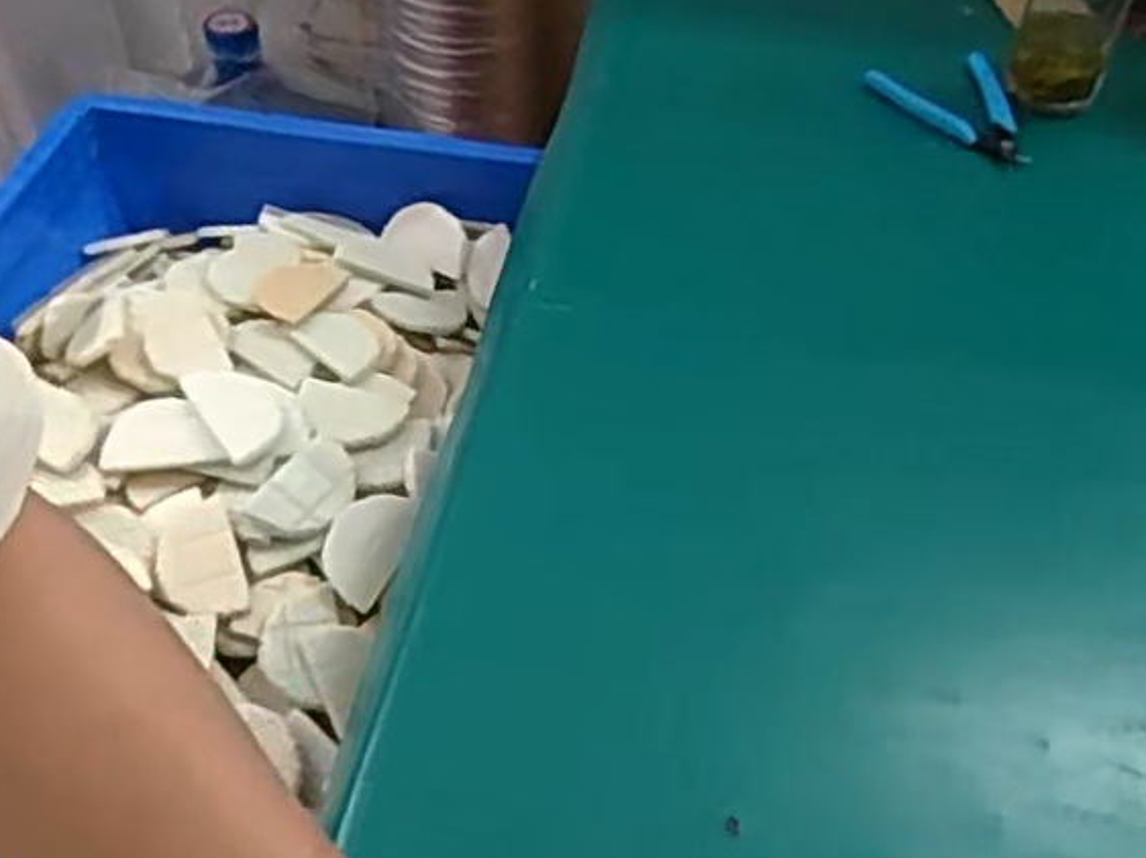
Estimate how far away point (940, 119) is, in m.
0.809
